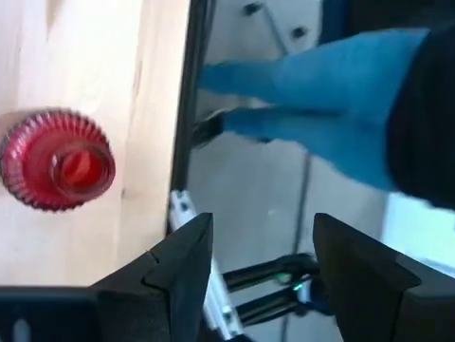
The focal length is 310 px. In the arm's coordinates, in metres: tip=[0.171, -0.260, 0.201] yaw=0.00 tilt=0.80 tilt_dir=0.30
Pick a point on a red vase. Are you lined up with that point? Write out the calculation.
Red vase: at (58, 166)
Spot straight below the gripper: (74, 172)
Error right in the image ≈ -0.041 m
Error up in the image ≈ 0.017 m
Image right, in the arm's axes = (cos(yaw), sin(yaw)) = (cos(0.00), sin(0.00)) = (1.000, 0.000)
Image up, in the arm's axes = (-sin(yaw), cos(yaw)) = (0.000, 1.000)
Move = error right · image right + error up · image up = -0.041 · (1.000, 0.000) + 0.017 · (0.000, 1.000) = (-0.041, 0.017) m
Target = tip + move = (0.171, -0.260) + (-0.041, 0.017) = (0.130, -0.243) m
Length of the move = √((-0.041)² + 0.017²) = 0.044 m
Lined up (within 0.02 m)? 0.044 ≥ 0.02, so no
